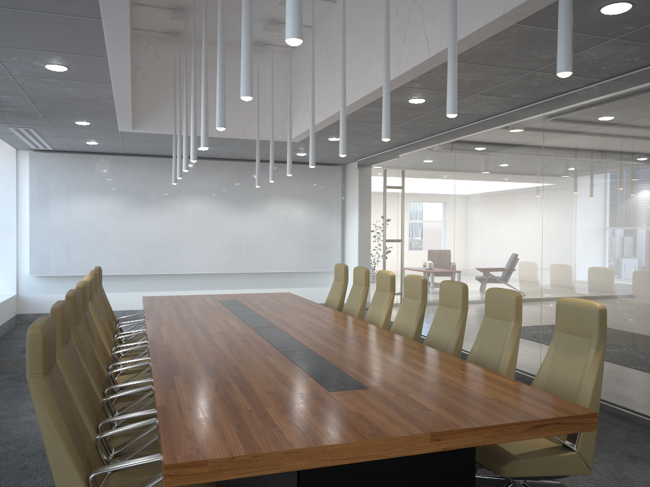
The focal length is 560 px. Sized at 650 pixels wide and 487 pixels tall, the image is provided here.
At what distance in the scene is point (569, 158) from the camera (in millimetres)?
6466

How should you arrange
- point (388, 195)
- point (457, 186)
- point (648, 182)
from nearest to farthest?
point (648, 182) → point (457, 186) → point (388, 195)

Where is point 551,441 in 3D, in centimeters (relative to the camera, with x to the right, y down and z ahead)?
(161, 140, 399)

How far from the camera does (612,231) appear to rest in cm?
588

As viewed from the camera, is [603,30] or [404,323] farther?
[404,323]

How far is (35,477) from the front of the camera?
4279 millimetres

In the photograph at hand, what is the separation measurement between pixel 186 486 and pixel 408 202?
25.5 ft

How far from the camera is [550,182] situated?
677cm

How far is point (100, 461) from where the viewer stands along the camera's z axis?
3.28m

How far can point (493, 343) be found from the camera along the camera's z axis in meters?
4.80

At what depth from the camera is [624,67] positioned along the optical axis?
5.47m

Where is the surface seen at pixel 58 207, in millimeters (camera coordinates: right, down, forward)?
(-5377, -722, 11339)

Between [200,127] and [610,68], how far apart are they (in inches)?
242

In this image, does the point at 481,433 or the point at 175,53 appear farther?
the point at 175,53

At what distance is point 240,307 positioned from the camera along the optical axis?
24.1ft

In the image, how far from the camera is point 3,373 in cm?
740

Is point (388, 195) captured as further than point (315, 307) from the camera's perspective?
Yes

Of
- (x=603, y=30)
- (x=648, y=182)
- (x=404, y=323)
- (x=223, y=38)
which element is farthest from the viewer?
(x=404, y=323)

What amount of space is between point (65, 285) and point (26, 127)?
3926mm

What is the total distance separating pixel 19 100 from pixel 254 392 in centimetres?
562

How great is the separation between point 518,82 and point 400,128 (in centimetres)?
282

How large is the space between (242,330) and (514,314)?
260cm

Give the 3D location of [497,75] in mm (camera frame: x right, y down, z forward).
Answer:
(1770, -1725, 5783)
